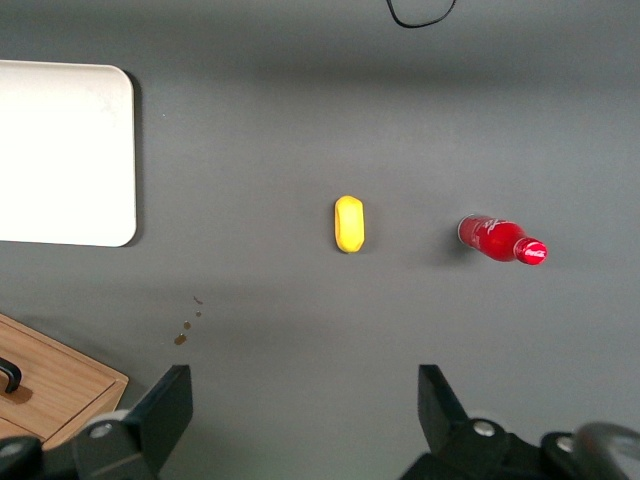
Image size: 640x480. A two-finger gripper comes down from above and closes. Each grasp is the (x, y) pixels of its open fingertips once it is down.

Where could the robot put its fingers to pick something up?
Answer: [[329, 223], [369, 223]]

